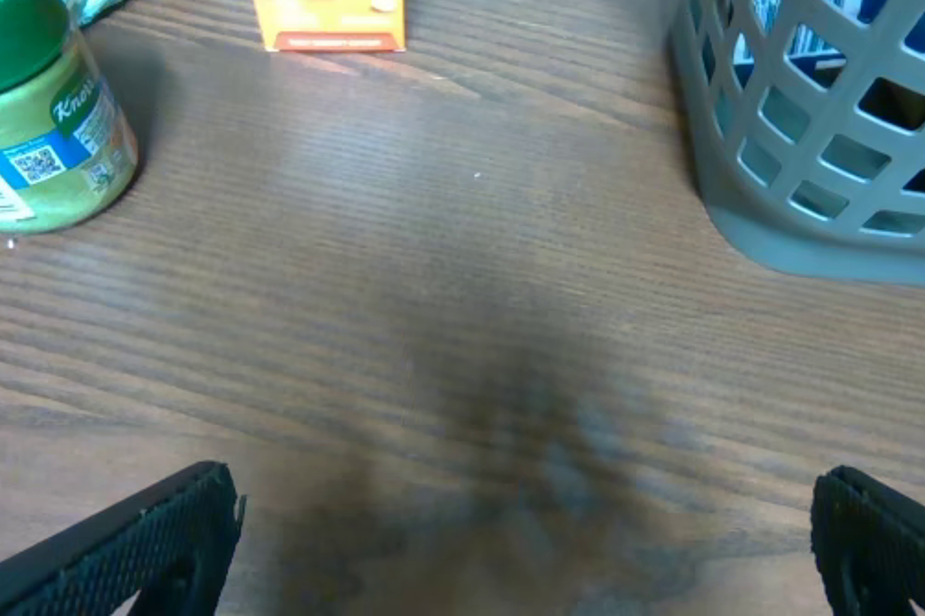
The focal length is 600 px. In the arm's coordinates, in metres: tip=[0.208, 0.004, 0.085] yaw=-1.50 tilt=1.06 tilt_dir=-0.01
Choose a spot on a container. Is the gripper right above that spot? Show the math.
Container: at (856, 186)
Where the gripper would land: (473, 585)
Error right in the picture ≈ 0.128 m
Error up in the picture ≈ 0.126 m
Picture right, in the arm's axes = (cos(yaw), sin(yaw)) = (cos(-1.50), sin(-1.50)) = (0.071, -0.997)
Picture up, in the arm's axes = (-sin(yaw), cos(yaw)) = (0.997, 0.071)
Move = error right × picture right + error up × picture up = 0.128 × (0.071, -0.997) + 0.126 × (0.997, 0.071) = (0.135, -0.119) m
Target = tip + move = (0.208, 0.004) + (0.135, -0.119) = (0.343, -0.115) m
Length of the move = √(0.135² + (-0.119)²) = 0.180 m
Lined up (within 0.02 m)? 0.180 ≥ 0.02, so no
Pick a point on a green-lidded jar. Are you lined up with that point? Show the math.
Green-lidded jar: at (34, 149)
Where the gripper would land: (473, 585)
Error right in the picture ≈ -0.152 m
Error up in the picture ≈ 0.117 m
Picture right, in the arm's axes = (cos(yaw), sin(yaw)) = (cos(-1.50), sin(-1.50)) = (0.071, -0.997)
Picture up, in the arm's axes = (-sin(yaw), cos(yaw)) = (0.997, 0.071)
Move = error right × picture right + error up × picture up = -0.152 × (0.071, -0.997) + 0.117 × (0.997, 0.071) = (0.106, 0.160) m
Target = tip + move = (0.208, 0.004) + (0.106, 0.160) = (0.314, 0.164) m
Length of the move = √(0.106² + 0.160²) = 0.192 m
Lined up (within 0.02 m)? 0.192 ≥ 0.02, so no
